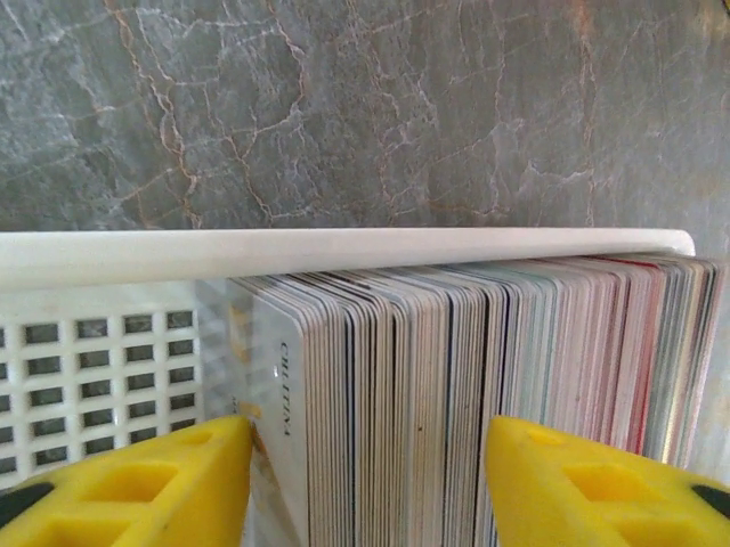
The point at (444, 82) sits fifteen centimetres from the camera.
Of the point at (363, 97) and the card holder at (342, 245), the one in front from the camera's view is the card holder at (342, 245).
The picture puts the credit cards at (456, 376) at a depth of nine centimetres.
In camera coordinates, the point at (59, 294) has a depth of ten centimetres.
